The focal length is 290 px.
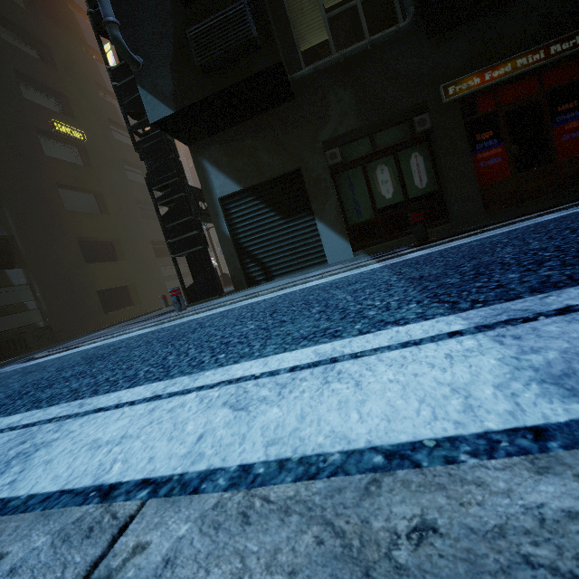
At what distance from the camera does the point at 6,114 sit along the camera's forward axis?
13961mm

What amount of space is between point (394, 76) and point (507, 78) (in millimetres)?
2246

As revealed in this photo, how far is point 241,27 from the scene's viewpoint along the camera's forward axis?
5156 mm

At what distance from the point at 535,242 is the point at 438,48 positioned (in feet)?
20.7

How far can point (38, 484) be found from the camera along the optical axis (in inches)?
37.3

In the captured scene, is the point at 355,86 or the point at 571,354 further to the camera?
the point at 355,86

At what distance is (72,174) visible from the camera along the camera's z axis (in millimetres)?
16641

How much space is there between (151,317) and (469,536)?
896cm

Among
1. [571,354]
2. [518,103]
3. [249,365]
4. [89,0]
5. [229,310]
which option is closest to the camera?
[571,354]

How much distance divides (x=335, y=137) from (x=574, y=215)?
204 inches

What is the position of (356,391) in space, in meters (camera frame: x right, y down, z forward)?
(0.20, 0.30, 0.86)

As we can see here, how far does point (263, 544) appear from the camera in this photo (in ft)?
1.47

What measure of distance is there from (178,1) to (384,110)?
4671 millimetres

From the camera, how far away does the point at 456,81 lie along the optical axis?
242 inches

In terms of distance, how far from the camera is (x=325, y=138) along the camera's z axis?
6902mm

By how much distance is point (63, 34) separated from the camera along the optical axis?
743 inches

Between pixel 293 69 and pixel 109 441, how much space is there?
8148 mm

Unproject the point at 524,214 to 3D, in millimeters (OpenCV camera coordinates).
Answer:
(3618, -1150, 4461)

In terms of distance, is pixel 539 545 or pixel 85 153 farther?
pixel 85 153

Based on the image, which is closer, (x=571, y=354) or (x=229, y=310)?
(x=571, y=354)

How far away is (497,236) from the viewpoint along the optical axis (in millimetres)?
3299

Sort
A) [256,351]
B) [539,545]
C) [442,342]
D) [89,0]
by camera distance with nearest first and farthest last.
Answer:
[539,545] → [442,342] → [256,351] → [89,0]

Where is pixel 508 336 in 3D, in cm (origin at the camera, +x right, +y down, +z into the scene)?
(69, 15, 91)
